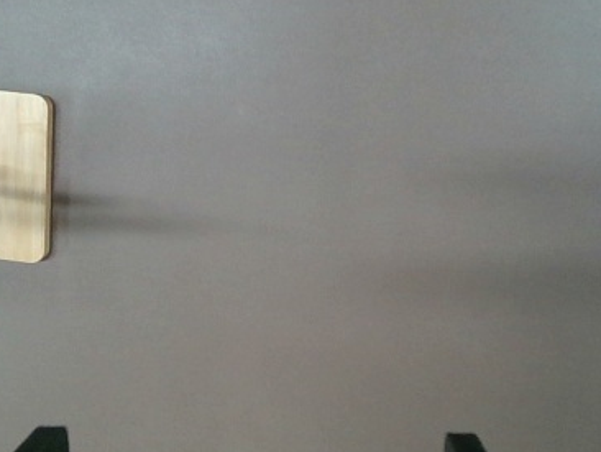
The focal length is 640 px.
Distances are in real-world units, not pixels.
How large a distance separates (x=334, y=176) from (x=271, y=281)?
0.383 feet

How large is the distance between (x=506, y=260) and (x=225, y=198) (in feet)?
0.881

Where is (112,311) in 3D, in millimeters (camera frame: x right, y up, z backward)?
(-184, -84, -622)

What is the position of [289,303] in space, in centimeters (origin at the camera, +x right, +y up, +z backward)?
(-1.0, -7.4, -61.2)

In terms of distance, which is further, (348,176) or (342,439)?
(342,439)

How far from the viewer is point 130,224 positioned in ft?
1.981

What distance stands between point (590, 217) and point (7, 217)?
54.4 centimetres

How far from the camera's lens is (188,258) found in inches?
23.94

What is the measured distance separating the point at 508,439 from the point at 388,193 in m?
0.276

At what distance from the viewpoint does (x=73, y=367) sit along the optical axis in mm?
636

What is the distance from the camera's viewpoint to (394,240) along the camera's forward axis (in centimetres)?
59.6

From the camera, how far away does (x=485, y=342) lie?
61.1 cm

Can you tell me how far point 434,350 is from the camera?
615 millimetres

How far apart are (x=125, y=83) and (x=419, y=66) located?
0.265 m

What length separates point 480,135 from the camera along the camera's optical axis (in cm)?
57.3

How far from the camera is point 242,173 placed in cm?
59.0

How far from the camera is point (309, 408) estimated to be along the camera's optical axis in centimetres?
63.2

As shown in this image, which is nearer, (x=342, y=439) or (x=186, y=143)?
(x=186, y=143)

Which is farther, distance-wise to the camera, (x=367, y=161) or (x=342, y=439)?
(x=342, y=439)

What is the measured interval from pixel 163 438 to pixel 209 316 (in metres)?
0.141

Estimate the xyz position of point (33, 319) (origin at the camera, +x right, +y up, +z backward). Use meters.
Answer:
(-0.265, -0.093, -0.628)
